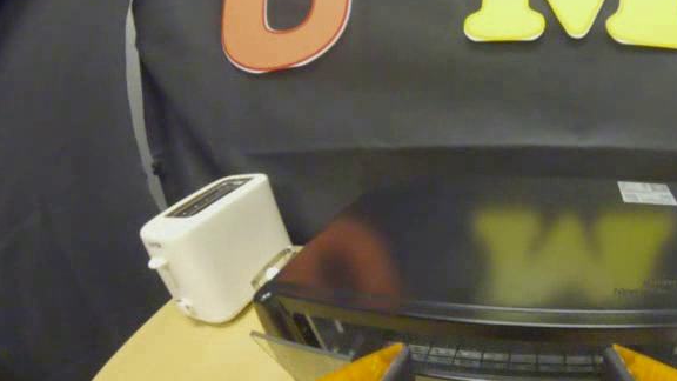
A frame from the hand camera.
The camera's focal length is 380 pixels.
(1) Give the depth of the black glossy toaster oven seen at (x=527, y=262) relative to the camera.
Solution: 0.198 meters or so.
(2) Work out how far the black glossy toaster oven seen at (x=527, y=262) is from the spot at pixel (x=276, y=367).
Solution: Somewhere around 0.349 meters.
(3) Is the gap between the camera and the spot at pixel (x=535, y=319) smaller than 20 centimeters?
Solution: yes
